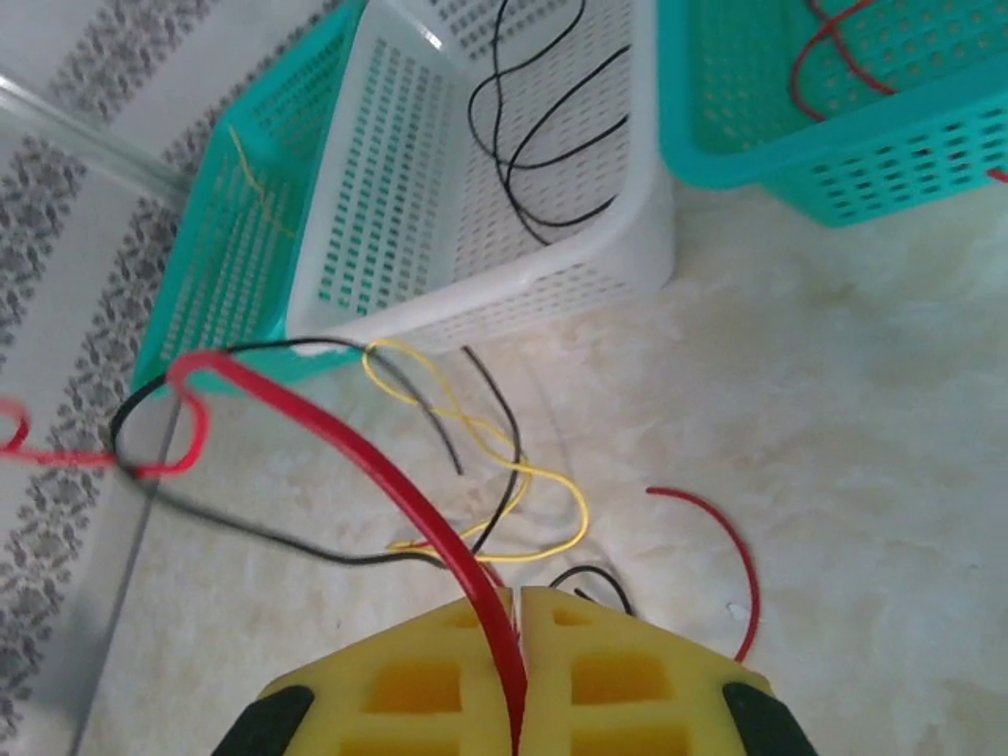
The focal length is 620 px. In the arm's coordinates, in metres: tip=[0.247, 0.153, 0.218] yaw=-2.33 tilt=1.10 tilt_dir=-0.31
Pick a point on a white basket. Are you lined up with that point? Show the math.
White basket: at (418, 252)
Going straight down, the gripper lands at: (852, 669)
Gap right in the picture ≈ -0.227 m
Gap up in the picture ≈ 0.299 m
Picture right, in the arm's axes = (cos(yaw), sin(yaw)) = (cos(-2.33), sin(-2.33)) = (-0.688, -0.725)
Picture up, in the arm's axes = (-sin(yaw), cos(yaw)) = (0.725, -0.688)
Move = gap right · picture right + gap up · picture up = -0.227 · (-0.688, -0.725) + 0.299 · (0.725, -0.688) = (0.373, -0.041) m
Target = tip + move = (0.247, 0.153) + (0.373, -0.041) = (0.620, 0.112) m
Length of the move = √(0.373² + (-0.041)²) = 0.375 m
Lined up (within 0.02 m)? 0.375 ≥ 0.02, so no
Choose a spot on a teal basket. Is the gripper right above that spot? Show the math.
Teal basket: at (736, 129)
Going straight down, the gripper lands at: (852, 669)
Gap right in the picture ≈ 0.022 m (measured in the arm's xy plane; from this camera angle, the point appears left of the landing spot)
Gap up in the picture ≈ 0.212 m
Picture right, in the arm's axes = (cos(yaw), sin(yaw)) = (cos(-2.33), sin(-2.33)) = (-0.688, -0.725)
Picture up, in the arm's axes = (-sin(yaw), cos(yaw)) = (0.725, -0.688)
Move = gap right · picture right + gap up · picture up = 0.022 · (-0.688, -0.725) + 0.212 · (0.725, -0.688) = (0.139, -0.162) m
Target = tip + move = (0.247, 0.153) + (0.139, -0.162) = (0.386, -0.009) m
Length of the move = √(0.139² + (-0.162)²) = 0.213 m
Lined up (within 0.02 m)? 0.213 ≥ 0.02, so no
